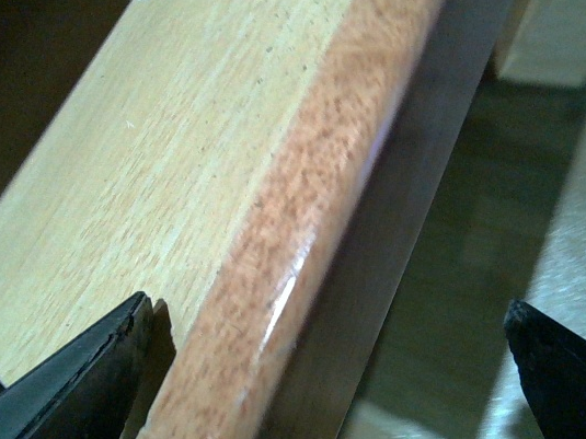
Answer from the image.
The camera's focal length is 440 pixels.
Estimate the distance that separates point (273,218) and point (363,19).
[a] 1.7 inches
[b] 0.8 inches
a
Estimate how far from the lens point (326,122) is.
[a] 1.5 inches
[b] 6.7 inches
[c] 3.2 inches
c
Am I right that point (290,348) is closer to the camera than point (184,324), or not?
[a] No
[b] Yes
b
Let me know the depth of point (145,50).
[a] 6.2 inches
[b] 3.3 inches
a
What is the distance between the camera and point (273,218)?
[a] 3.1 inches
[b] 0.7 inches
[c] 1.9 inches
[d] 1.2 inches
a
